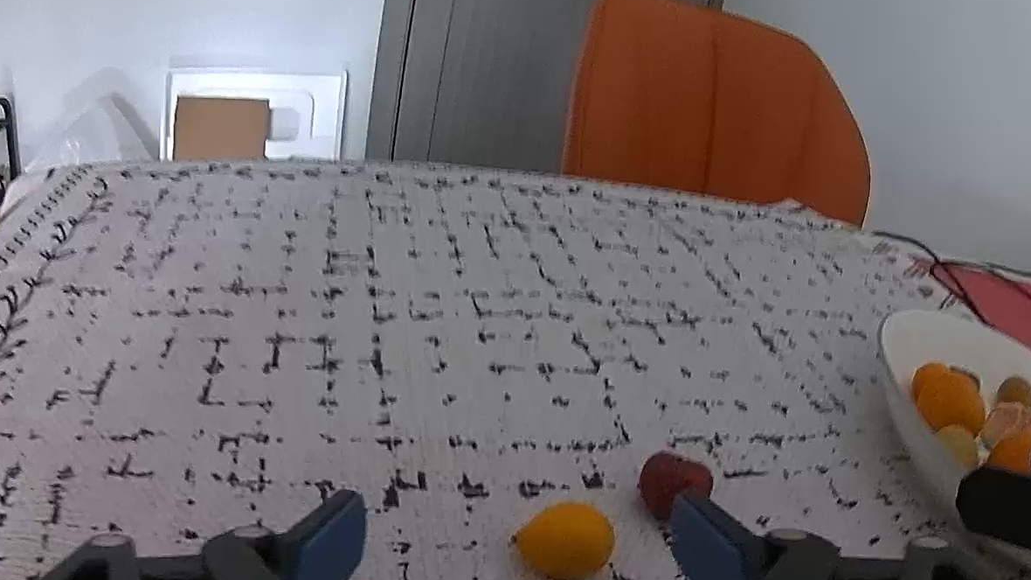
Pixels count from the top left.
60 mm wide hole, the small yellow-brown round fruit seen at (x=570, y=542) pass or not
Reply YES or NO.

YES.

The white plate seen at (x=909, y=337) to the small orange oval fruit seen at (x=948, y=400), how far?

57 mm.

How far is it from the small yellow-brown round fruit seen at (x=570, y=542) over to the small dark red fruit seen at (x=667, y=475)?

47 mm.

